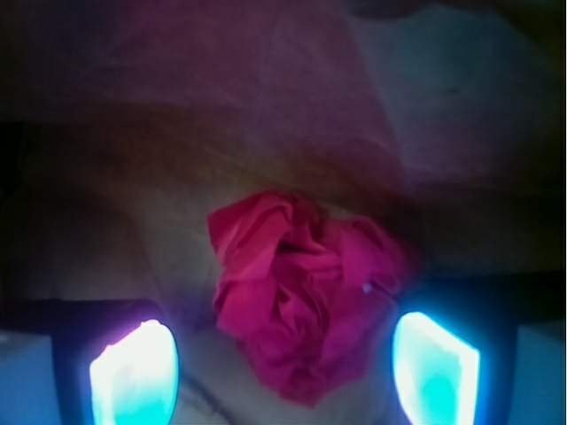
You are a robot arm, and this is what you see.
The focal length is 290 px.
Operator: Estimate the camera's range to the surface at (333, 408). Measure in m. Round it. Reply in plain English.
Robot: I'd say 0.09 m.
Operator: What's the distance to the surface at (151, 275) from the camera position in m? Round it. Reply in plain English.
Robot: 0.11 m or so.
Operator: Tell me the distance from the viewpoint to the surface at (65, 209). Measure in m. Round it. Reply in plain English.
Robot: Close to 0.11 m.
